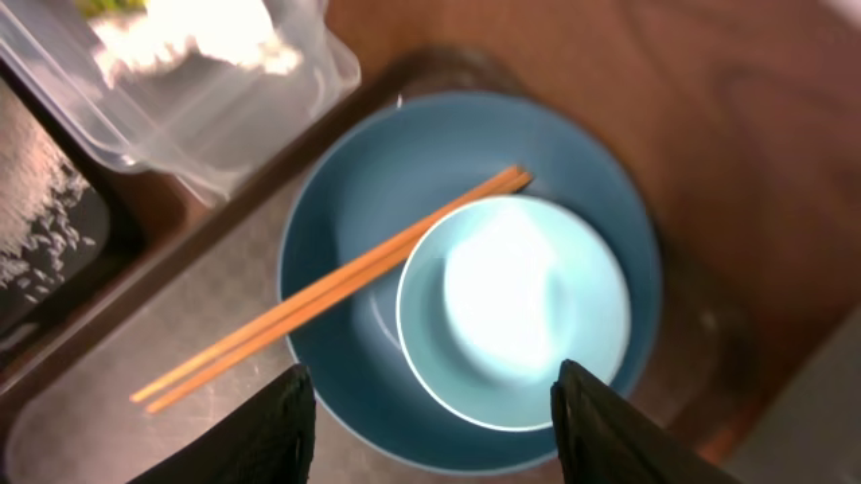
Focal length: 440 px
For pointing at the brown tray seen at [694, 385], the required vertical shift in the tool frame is down.
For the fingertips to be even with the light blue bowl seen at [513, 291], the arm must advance 15.9 cm.
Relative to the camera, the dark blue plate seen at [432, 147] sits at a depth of 27.1 cm.
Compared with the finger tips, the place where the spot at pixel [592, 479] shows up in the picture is lower.
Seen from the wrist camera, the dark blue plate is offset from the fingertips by 0.2 cm right.
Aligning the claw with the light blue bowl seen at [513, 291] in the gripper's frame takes 5.2 cm right and 6.8 cm down.
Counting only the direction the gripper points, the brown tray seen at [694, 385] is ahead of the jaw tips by 13.5 cm.
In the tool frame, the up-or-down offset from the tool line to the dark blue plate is 1.1 cm up.
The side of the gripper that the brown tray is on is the right.
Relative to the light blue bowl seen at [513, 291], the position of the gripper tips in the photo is lower.
